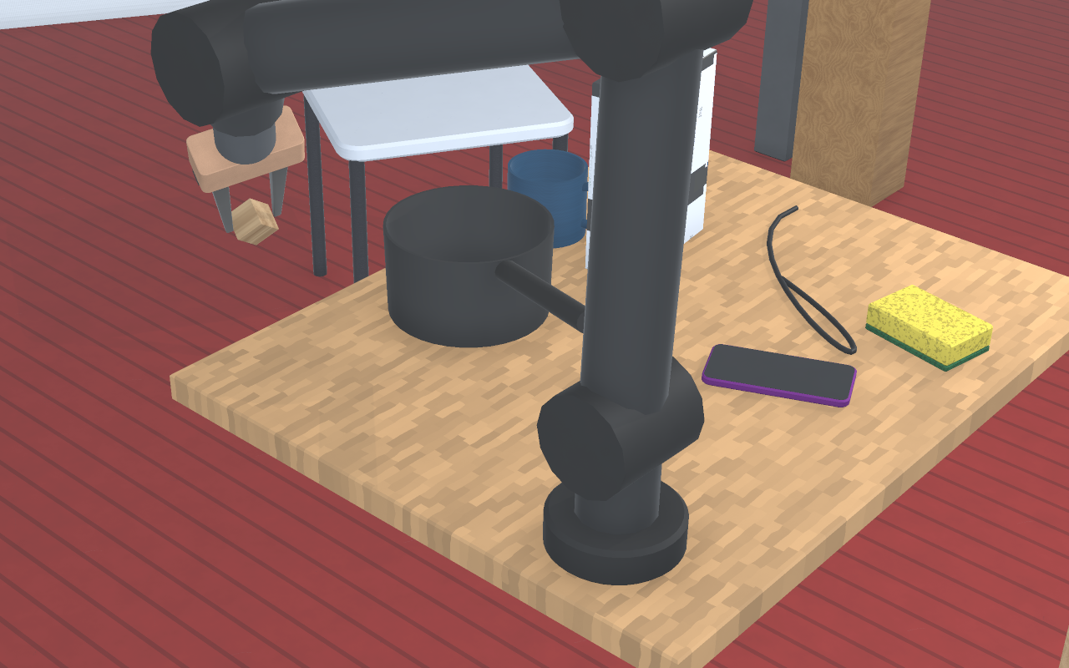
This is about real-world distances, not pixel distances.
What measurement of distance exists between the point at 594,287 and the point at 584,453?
0.137m

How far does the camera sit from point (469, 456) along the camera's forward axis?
148.8 centimetres

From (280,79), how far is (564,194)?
0.572 m

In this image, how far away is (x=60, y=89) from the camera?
4271mm

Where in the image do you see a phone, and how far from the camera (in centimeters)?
(779, 375), 159.7 centimeters

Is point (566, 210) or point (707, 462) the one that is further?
point (566, 210)

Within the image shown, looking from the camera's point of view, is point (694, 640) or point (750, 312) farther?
point (750, 312)

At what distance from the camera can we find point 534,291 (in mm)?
1531

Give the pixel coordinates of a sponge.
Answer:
(929,327)

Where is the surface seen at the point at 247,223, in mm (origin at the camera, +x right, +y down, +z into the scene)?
(-266, -103, 1559)

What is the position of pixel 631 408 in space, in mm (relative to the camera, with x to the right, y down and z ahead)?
(74, 57, 1276)

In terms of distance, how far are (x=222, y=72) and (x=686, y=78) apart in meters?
0.356

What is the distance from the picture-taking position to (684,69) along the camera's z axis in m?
1.135

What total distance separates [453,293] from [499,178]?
1.893 m

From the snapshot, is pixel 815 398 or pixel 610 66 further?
pixel 815 398

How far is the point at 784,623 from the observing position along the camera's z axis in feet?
8.400

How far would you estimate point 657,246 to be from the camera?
1.203 metres

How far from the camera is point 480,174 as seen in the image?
389.3 cm

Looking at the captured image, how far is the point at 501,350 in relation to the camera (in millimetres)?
1642
